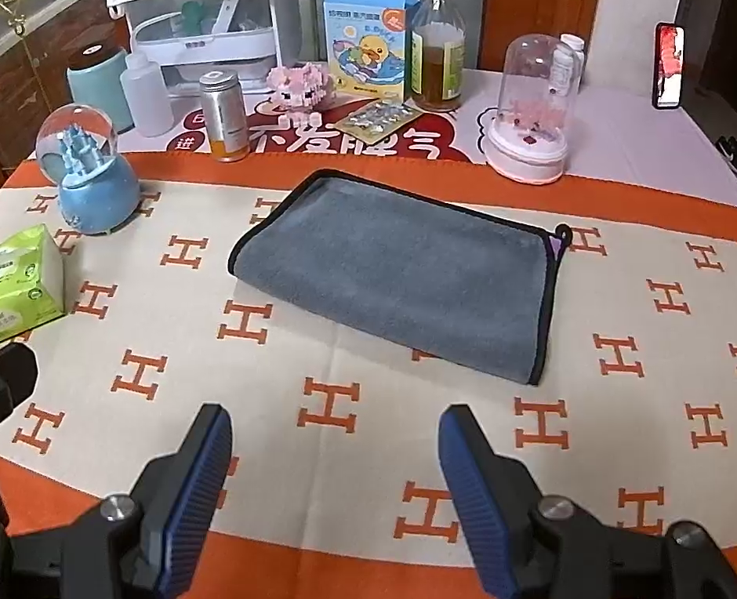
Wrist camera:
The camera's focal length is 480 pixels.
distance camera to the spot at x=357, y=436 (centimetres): 37
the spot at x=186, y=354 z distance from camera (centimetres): 41
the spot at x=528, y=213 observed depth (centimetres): 52
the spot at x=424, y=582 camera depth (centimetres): 29
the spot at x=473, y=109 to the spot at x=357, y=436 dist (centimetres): 52
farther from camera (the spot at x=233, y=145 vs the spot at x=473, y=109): spot at x=473, y=109
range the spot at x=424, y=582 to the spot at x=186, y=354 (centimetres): 28
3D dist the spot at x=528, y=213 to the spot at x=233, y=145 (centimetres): 37
